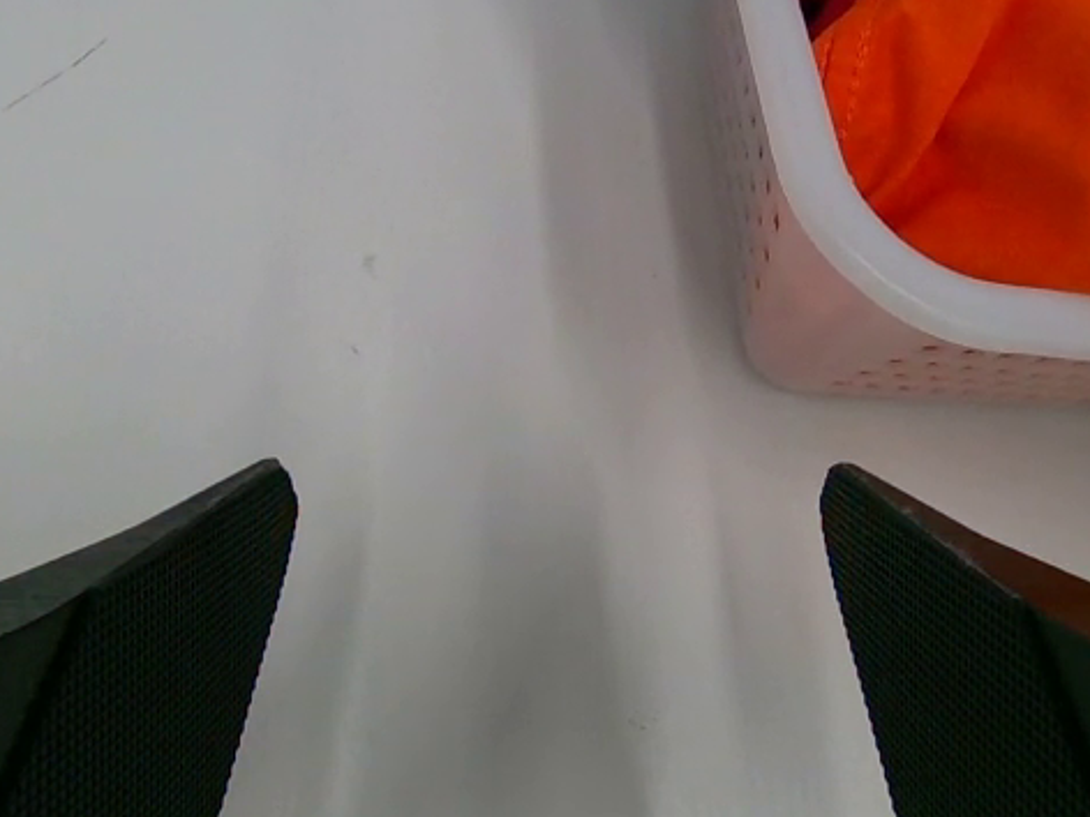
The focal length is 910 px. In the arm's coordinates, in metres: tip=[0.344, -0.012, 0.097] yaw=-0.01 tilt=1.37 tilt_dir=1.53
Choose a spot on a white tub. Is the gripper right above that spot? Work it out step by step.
White tub: pixel (797, 289)
Where the gripper would land: (496, 611)
Gap right in the image ≈ 0.058 m
Gap up in the image ≈ 0.062 m
Image right, in the arm's axes = (cos(yaw), sin(yaw)) = (cos(-0.01), sin(-0.01)) = (1.000, -0.010)
Image up, in the arm's axes = (-sin(yaw), cos(yaw)) = (0.010, 1.000)
Move = gap right × image right + gap up × image up = 0.058 × (1.000, -0.010) + 0.062 × (0.010, 1.000) = (0.059, 0.061) m
Target = tip + move = (0.344, -0.012) + (0.059, 0.061) = (0.403, 0.049) m
Distance to move = √(0.059² + 0.061²) = 0.085 m
Lined up (within 0.02 m)? 0.085 ≥ 0.02, so no
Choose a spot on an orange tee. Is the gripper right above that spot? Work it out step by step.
Orange tee: pixel (1074, 105)
Where the gripper would land: (496, 611)
Gap right in the image ≈ 0.092 m
Gap up in the image ≈ 0.072 m
Image right, in the arm's axes = (cos(yaw), sin(yaw)) = (cos(-0.01), sin(-0.01)) = (1.000, -0.010)
Image up, in the arm's axes = (-sin(yaw), cos(yaw)) = (0.010, 1.000)
Move = gap right × image right + gap up × image up = 0.092 × (1.000, -0.010) + 0.072 × (0.010, 1.000) = (0.093, 0.071) m
Target = tip + move = (0.344, -0.012) + (0.093, 0.071) = (0.437, 0.059) m
Distance to move = √(0.093² + 0.071²) = 0.117 m
Lined up (within 0.02 m)? 0.117 ≥ 0.02, so no
